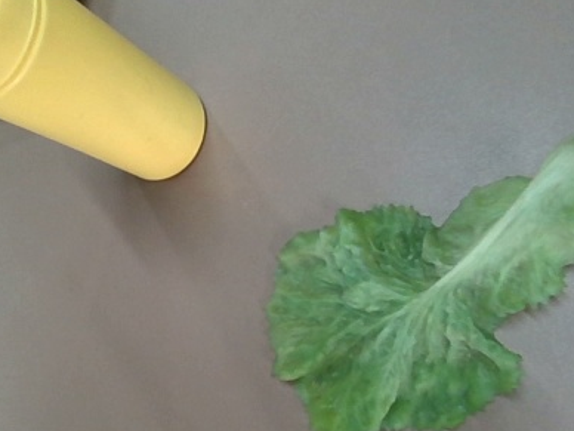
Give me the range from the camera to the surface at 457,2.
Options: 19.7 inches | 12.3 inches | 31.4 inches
12.3 inches
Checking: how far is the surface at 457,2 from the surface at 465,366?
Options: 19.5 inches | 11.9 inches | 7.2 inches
7.2 inches
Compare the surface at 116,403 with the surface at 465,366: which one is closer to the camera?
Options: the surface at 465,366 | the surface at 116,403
the surface at 465,366
